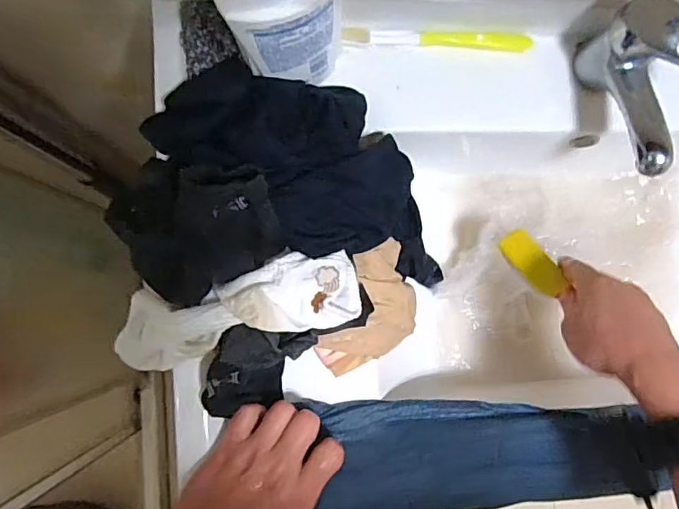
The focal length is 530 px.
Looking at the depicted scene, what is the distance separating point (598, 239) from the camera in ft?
2.10

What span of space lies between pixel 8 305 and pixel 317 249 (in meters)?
0.99

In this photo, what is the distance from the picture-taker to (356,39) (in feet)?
1.66

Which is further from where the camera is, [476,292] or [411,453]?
[476,292]

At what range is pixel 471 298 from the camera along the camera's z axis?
585mm

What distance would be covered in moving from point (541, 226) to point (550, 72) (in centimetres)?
17.5

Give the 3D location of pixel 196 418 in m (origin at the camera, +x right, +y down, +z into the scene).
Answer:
(-0.120, 0.142, 0.462)

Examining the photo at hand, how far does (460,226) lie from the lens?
621 mm

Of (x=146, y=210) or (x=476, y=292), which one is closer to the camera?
(x=146, y=210)

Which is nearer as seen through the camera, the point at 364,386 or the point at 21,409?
the point at 364,386

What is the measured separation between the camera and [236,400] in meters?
0.44

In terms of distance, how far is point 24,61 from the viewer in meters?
0.65

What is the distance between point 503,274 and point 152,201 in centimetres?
36.7

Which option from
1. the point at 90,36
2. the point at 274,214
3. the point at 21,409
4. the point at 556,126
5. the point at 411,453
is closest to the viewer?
the point at 274,214

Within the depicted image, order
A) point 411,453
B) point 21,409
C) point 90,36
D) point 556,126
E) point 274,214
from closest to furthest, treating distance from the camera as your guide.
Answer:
1. point 274,214
2. point 411,453
3. point 556,126
4. point 90,36
5. point 21,409

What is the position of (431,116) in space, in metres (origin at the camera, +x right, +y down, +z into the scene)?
(0.100, -0.147, 0.567)

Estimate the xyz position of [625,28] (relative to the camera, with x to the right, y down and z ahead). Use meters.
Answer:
(0.244, -0.192, 0.436)

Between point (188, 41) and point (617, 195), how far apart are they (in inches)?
20.05

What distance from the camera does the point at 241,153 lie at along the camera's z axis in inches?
15.97

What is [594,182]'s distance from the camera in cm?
63.6

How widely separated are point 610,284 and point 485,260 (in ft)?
0.54

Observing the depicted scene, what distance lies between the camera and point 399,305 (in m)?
0.50
